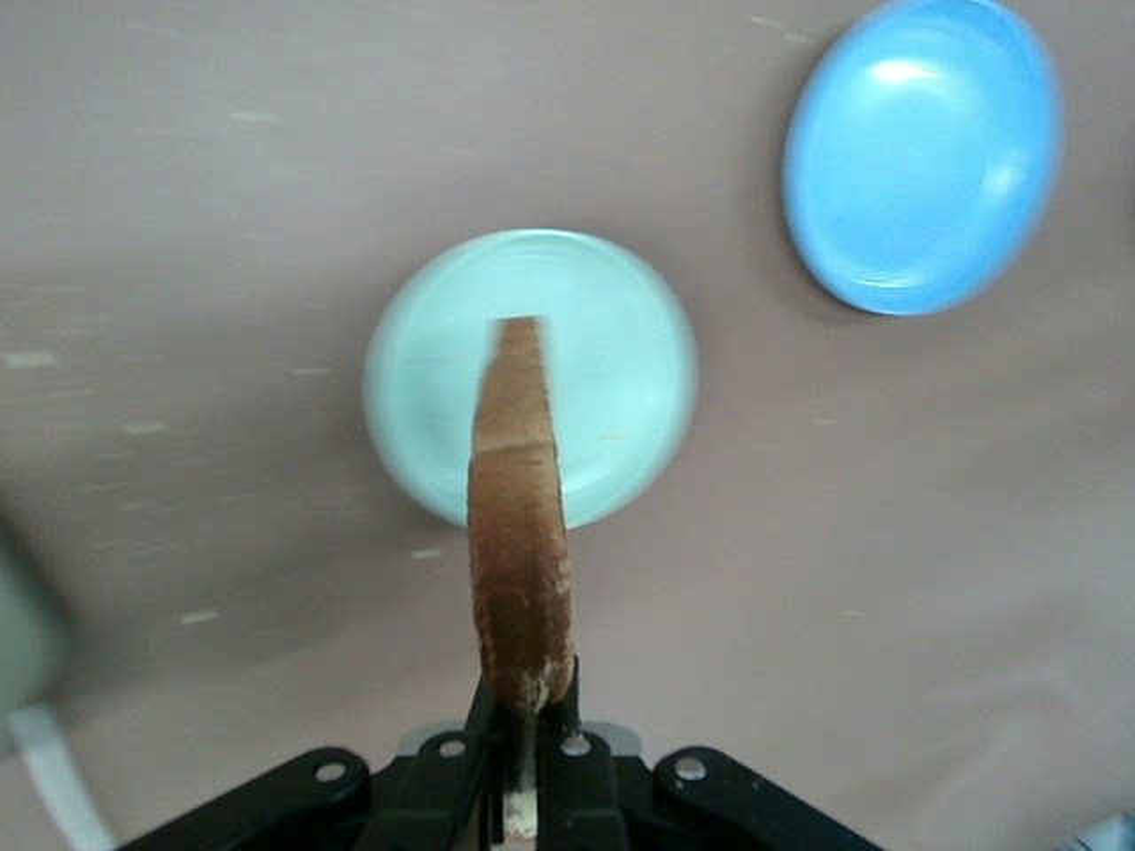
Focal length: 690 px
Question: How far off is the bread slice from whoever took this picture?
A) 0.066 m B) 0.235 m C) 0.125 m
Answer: C

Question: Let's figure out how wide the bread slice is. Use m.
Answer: 0.018 m.

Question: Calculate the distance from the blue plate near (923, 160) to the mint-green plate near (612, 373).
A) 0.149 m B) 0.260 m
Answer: B

